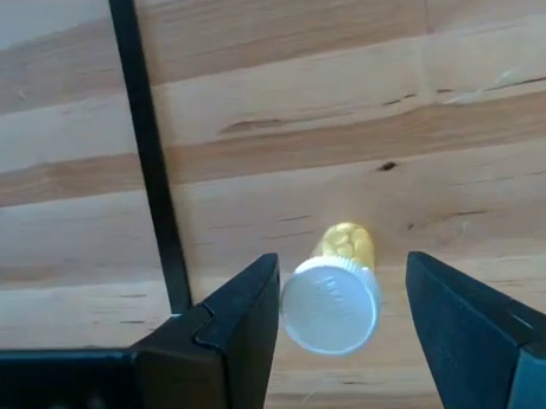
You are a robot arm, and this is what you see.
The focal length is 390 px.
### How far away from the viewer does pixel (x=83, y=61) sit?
~18.5 centimeters

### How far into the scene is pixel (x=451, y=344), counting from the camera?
~7.7 centimeters

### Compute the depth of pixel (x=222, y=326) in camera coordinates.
~6.5 centimeters

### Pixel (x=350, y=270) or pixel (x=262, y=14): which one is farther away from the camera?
pixel (x=262, y=14)

